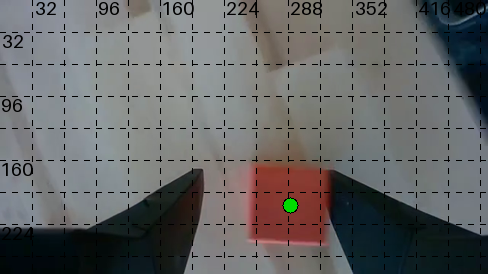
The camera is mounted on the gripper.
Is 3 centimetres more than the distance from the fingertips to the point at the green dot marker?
yes
